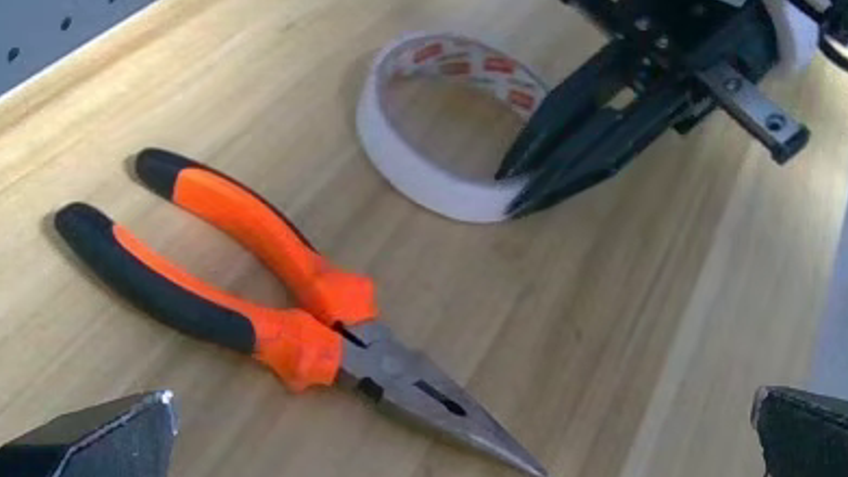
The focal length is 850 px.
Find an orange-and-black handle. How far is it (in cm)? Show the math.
Position in the image: (339, 298)
Opposite edges: (146, 149), (369, 318)
Size in the image = √((369 - 146)² + (318 - 149)²) = 280 px
Real size ≈ 9.2 cm
Depth = focal length · real size / size in the image = 850 · 9.2 / 280 = 27.9 cm
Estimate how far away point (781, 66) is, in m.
0.299
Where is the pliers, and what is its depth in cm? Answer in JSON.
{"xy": [330, 341], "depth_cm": 25.1}
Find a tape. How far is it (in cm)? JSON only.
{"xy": [430, 55], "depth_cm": 35.2}
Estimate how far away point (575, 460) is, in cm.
27.1
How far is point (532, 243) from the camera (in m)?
0.319
